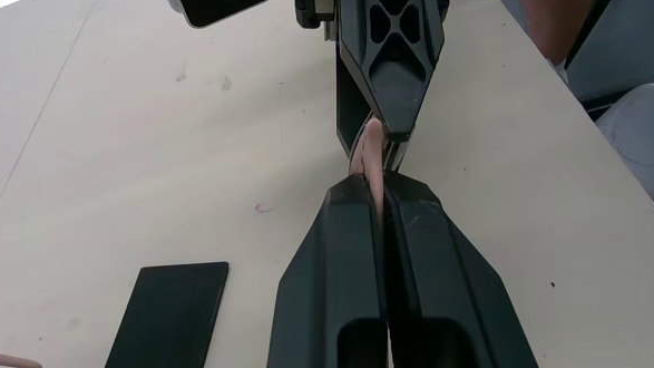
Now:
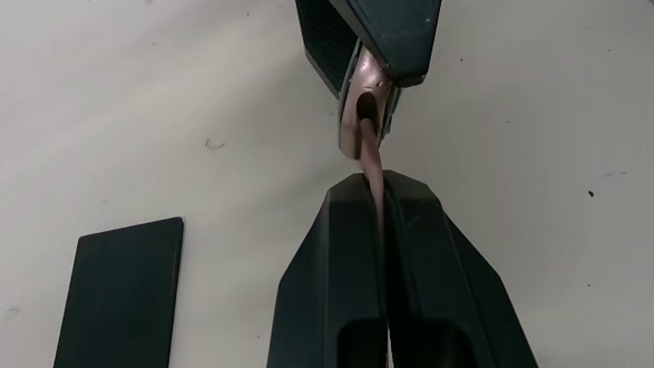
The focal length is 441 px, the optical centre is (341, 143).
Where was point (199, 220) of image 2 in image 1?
[242, 268]
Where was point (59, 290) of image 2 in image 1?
[117, 310]
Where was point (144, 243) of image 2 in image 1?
[194, 280]
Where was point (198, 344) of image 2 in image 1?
[227, 365]
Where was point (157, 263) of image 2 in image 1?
[203, 297]
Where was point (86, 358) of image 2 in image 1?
[133, 367]
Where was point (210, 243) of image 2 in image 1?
[247, 286]
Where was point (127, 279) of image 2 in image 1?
[176, 307]
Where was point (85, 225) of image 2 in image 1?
[146, 260]
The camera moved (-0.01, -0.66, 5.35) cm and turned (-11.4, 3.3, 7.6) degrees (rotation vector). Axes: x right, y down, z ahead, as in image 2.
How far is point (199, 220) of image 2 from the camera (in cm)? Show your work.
Same point in image 1: (242, 268)
Lens distortion: small
With the camera's turn undone = (242, 268) rotated by (11.4, -3.3, -7.6) degrees = (231, 192)
Disparity in x = 231 - 199 = 32 px
Pixels from centre = 231 - 341 = -110 px
Depth = (focal length · move right - pixels from centre · move ahead) / disparity = (441 · (-0.01) - (-110) · 5.35) / 32 = (-4.41 - (-588.5)) / 32 = 584.09 / 32 = 18.3 cm
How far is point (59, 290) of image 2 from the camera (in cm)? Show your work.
Same point in image 1: (117, 310)
Lens distortion: small
With the camera's turn undone = (117, 310) rotated by (11.4, -3.3, -7.6) degrees = (117, 247)
Disparity in x = 117 - 59 = 58 px
Pixels from centre = 117 - 341 = -224 px
Depth = (focal length · move right - pixels from centre · move ahead) / disparity = (441 · (-0.01) - (-224) · 5.35) / 58 = (-4.41 - (-1198.4)) / 58 = 1193.99 / 58 = 20.6 cm
